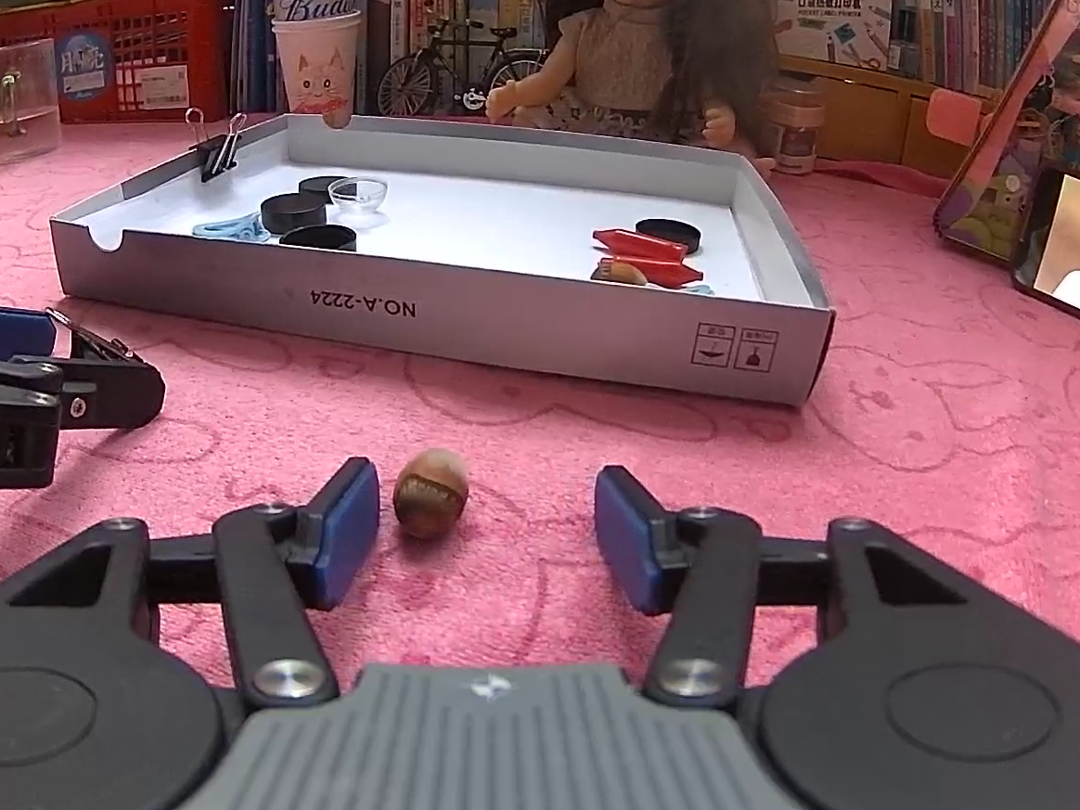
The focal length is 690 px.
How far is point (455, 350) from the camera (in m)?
0.228
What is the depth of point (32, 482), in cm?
12.6
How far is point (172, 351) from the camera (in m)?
0.228
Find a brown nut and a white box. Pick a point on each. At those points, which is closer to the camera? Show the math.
Brown nut: at (430, 491), depth ≈ 15.9 cm
White box: at (549, 327), depth ≈ 21.7 cm
Comparison: 15.9 < 21.7
Closer to the camera: brown nut
